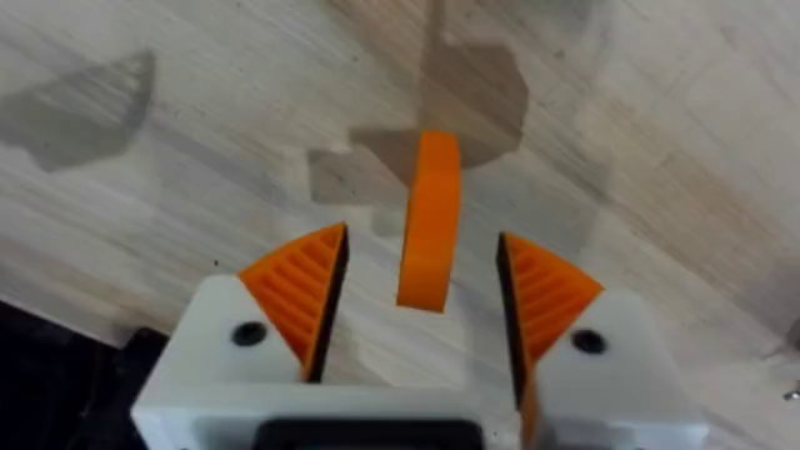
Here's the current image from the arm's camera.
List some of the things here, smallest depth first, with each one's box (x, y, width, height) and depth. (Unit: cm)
small metal screw: [231, 321, 37, 25]; 11.8 cm
small metal screw: [571, 329, 37, 26]; 12.1 cm
orange rectangular block: [398, 131, 62, 181]; 18.4 cm

